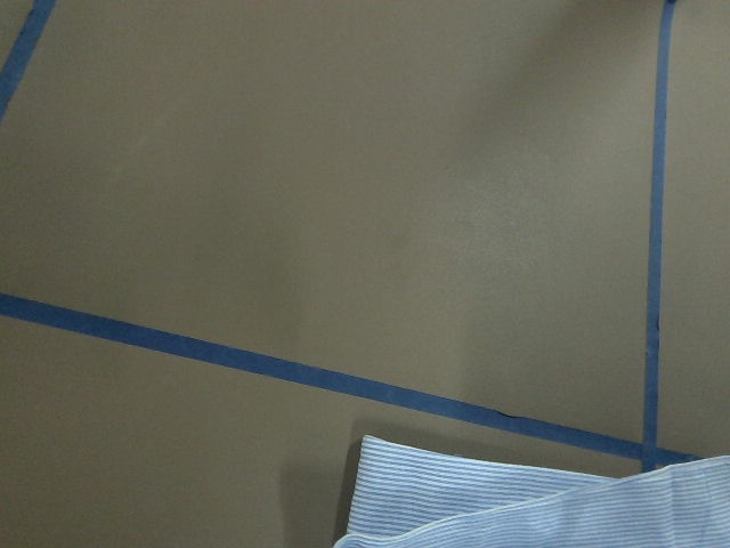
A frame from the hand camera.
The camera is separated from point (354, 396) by 28 cm.
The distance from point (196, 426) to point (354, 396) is 8 cm.
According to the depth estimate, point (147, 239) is 27 cm from the camera.
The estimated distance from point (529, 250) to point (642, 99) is 16 cm.
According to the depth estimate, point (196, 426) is 26 cm from the camera.
